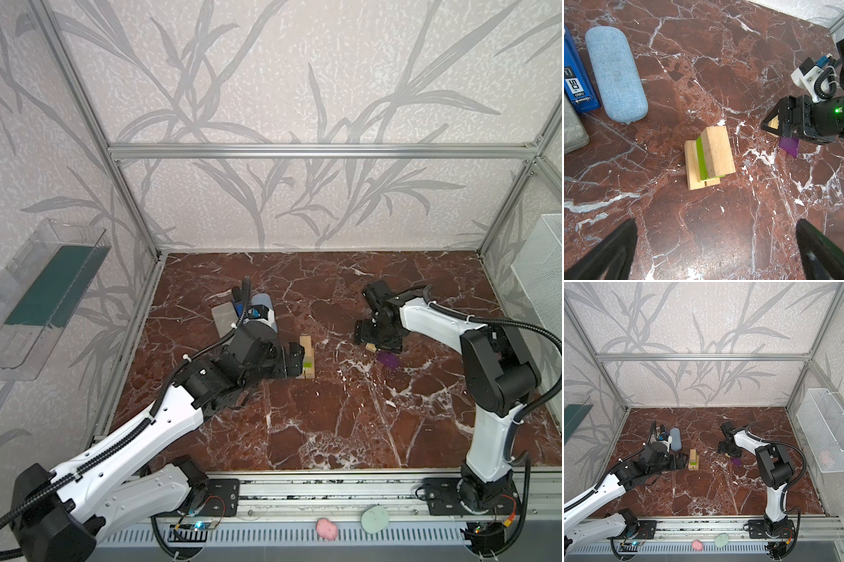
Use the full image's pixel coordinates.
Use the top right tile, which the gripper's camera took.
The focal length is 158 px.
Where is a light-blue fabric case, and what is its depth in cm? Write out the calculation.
Position in the image: (616, 72)
Edges: (601, 26), (631, 121)
Size in pixels = sqrt((631 - 601)**2 + (121 - 26)**2) = 100 px
Physical size ~ 15.7 cm
Distance = focal length * physical size / size in pixels = 158 * 15.7 / 100 = 24.8 cm
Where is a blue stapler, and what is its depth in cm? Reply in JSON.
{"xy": [567, 72], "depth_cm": 21.4}
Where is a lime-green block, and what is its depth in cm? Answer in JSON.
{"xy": [700, 157], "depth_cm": 23.4}
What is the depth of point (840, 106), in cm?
23.0
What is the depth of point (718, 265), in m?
0.260
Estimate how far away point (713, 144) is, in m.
0.193
